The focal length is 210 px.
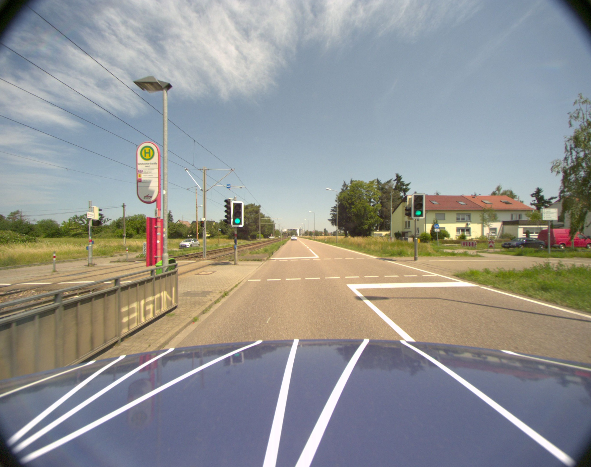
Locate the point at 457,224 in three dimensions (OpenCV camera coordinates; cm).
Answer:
(3110, -225, 4008)

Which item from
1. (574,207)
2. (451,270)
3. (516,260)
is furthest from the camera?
(574,207)

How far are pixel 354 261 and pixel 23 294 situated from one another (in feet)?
45.4

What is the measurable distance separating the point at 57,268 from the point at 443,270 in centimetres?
2130

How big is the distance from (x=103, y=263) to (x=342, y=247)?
2237 cm

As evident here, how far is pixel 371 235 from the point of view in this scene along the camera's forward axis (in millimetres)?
54949

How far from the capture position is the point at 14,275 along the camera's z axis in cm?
1071

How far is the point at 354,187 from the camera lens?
61.5 meters

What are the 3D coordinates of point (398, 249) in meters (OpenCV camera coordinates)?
(7.86, 1.08, 16.02)

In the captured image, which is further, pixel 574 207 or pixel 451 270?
pixel 574 207

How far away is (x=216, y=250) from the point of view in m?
25.6

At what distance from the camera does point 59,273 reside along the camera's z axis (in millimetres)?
10264

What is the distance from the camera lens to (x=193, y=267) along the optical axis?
11831 millimetres

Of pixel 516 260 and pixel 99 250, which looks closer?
pixel 516 260

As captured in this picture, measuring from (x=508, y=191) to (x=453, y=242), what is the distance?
52.4 m

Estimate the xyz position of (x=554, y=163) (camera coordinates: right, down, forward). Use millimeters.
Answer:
(20951, -5834, 16862)

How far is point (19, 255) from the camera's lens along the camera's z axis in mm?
14277

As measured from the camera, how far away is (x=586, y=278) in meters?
6.35

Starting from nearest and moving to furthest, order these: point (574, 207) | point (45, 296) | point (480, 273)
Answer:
point (45, 296), point (480, 273), point (574, 207)

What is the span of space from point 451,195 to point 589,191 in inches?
1294

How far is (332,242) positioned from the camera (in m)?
38.1

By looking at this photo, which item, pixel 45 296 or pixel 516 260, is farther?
pixel 516 260

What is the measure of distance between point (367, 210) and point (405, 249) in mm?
38786
